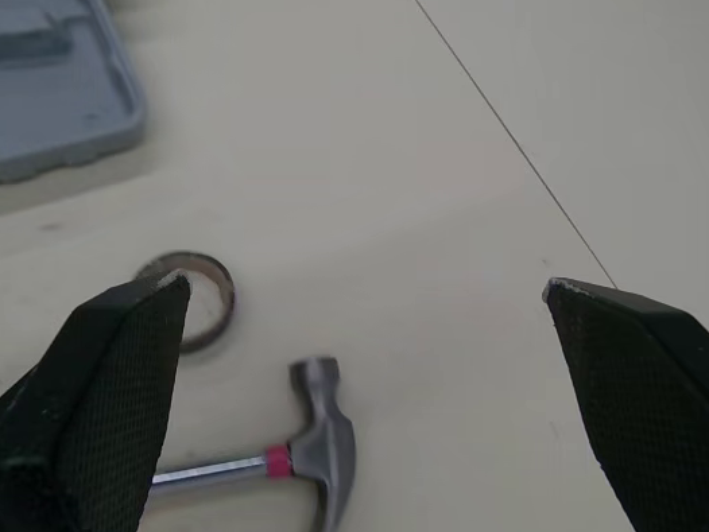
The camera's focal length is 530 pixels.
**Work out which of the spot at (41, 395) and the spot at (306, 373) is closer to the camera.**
the spot at (41, 395)

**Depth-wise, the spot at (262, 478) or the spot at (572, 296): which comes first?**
the spot at (572, 296)

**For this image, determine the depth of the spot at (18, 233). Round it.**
around 21 cm

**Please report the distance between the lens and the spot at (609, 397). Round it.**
around 8 cm

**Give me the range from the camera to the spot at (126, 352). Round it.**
around 7 cm

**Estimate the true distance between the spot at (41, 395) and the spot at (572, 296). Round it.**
around 8 cm

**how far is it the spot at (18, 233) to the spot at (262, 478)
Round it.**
around 14 cm

